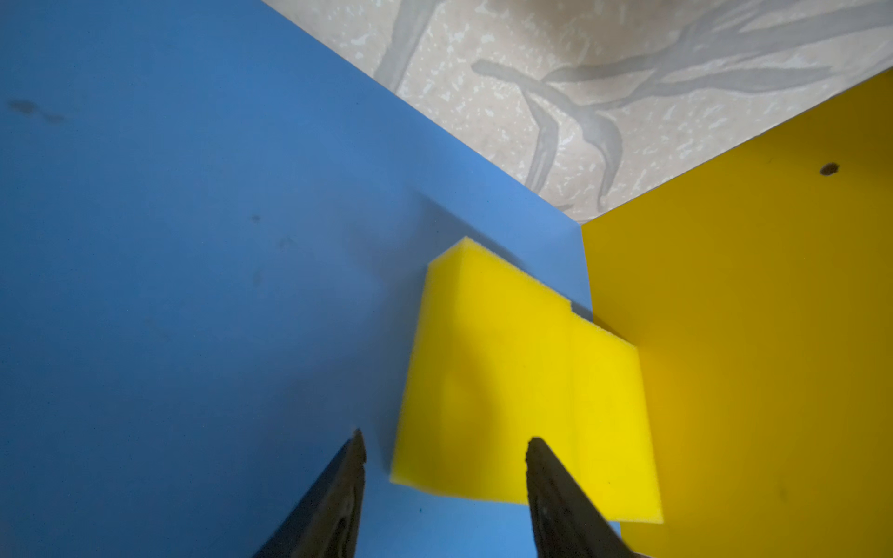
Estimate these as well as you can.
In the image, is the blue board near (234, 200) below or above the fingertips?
above
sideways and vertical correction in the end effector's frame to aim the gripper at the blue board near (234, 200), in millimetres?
72 left, 61 up
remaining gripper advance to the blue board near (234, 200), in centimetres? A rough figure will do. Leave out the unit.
5
